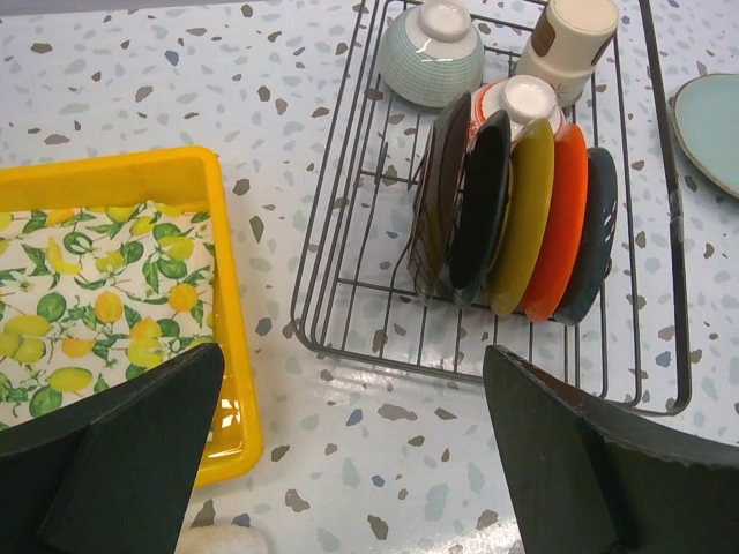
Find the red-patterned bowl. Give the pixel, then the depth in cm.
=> (525, 97), 38.6 cm
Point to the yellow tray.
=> (225, 300)
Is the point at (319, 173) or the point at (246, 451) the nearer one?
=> the point at (246, 451)
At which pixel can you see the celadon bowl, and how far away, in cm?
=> (430, 49), 41.2 cm
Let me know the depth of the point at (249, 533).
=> 30.1 cm
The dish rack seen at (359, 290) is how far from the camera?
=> 39.1 cm
